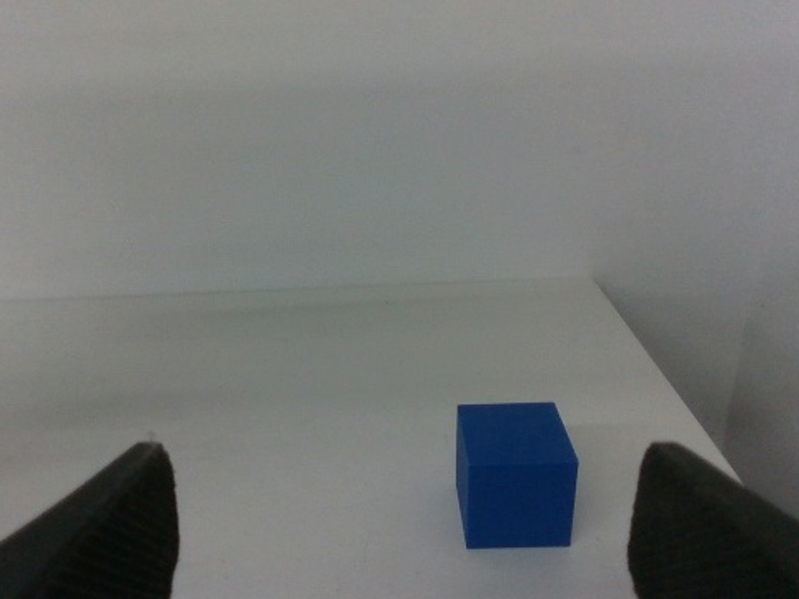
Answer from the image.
### Ignoring left-right and up-down, how far ahead of the fingers along the tool axis is the blue cube?
0.194 m

### Relative to the hand, does the blue cube fall on the left or right?
right

